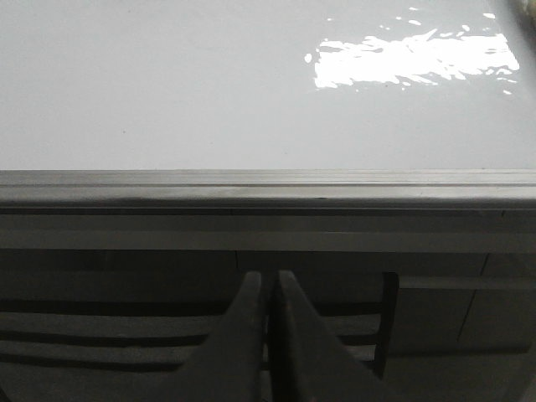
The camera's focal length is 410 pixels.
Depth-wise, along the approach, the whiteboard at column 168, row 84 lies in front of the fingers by 16.5 cm.
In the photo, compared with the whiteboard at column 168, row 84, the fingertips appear lower.
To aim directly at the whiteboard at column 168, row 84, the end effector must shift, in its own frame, up.
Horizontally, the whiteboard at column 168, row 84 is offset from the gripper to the left.
